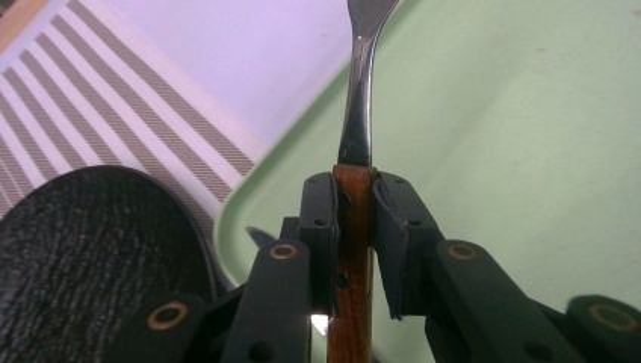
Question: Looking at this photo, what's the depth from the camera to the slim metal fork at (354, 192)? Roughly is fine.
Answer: 0.10 metres

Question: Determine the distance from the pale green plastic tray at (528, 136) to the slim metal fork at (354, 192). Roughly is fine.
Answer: 0.13 metres

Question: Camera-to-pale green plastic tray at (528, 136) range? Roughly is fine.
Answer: 0.17 metres

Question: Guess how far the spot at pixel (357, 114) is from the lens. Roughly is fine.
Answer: 0.10 metres

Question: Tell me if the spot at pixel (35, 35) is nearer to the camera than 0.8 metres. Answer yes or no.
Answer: yes

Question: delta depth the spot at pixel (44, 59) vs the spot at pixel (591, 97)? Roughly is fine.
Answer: 0.13 metres

